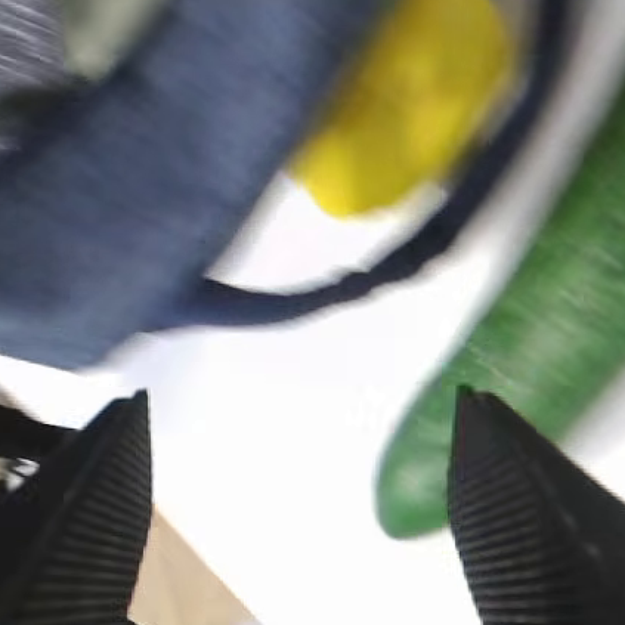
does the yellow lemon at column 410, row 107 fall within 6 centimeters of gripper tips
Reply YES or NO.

NO

